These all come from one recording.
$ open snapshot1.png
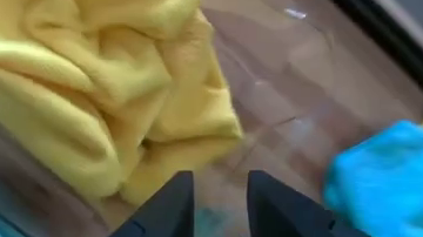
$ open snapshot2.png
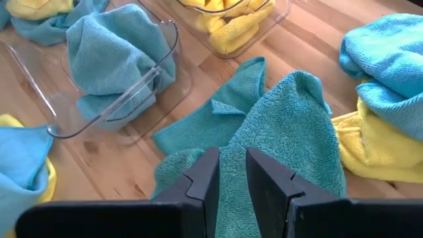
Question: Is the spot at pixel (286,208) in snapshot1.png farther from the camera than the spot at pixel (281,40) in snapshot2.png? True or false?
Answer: False.

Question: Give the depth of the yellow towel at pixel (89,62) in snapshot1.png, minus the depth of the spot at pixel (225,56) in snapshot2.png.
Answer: -3.8 in.

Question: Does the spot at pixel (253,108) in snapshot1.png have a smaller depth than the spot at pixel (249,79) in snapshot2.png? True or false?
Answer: False.

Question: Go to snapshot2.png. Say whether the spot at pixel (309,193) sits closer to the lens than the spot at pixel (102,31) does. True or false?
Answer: True.

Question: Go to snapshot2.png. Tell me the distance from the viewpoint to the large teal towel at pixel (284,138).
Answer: 10.0 in.

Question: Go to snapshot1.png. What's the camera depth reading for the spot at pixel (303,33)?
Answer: 13.7 in.

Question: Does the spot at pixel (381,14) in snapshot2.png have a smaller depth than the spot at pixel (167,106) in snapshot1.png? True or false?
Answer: False.

